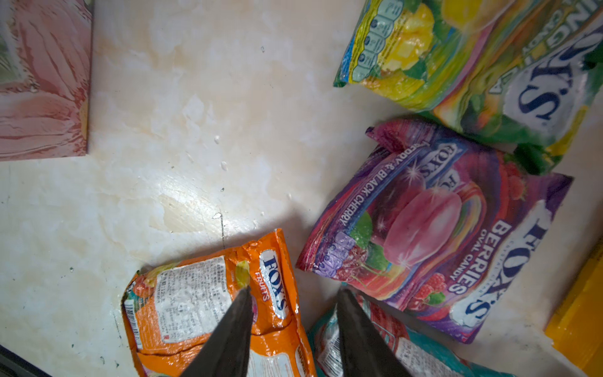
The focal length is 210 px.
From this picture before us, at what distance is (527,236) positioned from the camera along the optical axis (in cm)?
13.1

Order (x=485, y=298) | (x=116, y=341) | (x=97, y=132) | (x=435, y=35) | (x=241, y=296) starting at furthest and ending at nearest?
(x=116, y=341) → (x=97, y=132) → (x=485, y=298) → (x=435, y=35) → (x=241, y=296)

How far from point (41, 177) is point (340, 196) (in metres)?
0.241

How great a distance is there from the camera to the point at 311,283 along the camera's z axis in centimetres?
17.5

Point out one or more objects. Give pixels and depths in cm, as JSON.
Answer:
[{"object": "teal packet", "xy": [408, 352], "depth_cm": 14.9}]

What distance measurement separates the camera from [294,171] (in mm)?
160

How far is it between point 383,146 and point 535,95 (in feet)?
0.284

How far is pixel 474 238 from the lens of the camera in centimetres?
12.6

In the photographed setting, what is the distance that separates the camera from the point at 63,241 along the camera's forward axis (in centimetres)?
18.2

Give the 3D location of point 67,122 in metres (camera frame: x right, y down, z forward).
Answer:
(-0.151, -0.035, 0.142)

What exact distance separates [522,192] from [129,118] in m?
0.266

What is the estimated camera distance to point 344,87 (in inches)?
5.82

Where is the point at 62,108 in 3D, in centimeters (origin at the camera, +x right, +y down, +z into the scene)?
(-14.7, -4.2, 13.5)

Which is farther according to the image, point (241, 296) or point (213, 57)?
point (213, 57)

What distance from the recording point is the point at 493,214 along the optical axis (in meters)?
0.124

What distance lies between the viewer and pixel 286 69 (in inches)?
5.82

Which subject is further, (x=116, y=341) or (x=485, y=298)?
(x=116, y=341)

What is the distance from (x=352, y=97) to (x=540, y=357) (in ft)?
0.824
